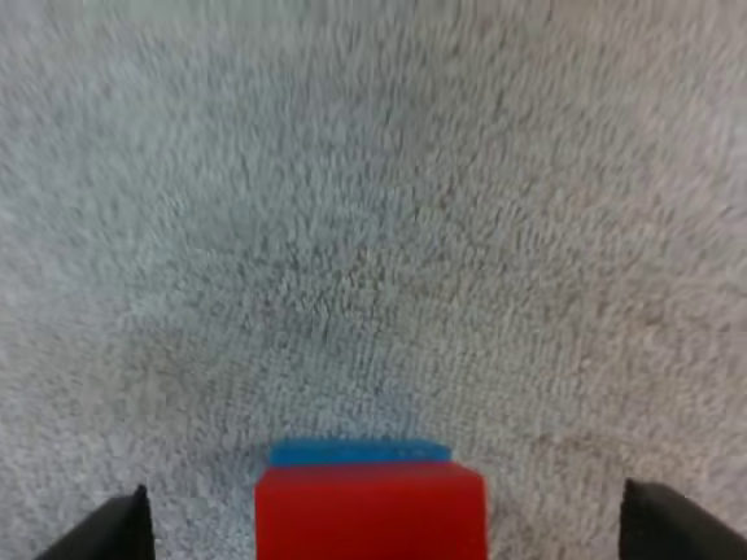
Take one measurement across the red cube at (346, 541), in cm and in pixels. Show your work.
Actual span: about 3.9 cm
Edge pixels: (257, 541), (485, 541)
Span in pixels = 485 - 257 = 228 px
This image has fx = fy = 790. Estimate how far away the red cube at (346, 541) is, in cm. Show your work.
Distance = focal length * actual span / span in pixels = 790 * 3.9 / 228 = 13.5 cm
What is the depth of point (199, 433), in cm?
21.1
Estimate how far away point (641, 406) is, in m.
0.216
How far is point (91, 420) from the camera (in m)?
0.210
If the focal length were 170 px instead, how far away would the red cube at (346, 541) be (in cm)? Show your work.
Distance = focal length * actual span / span in pixels = 170 * 3.9 / 228 = 2.9 cm
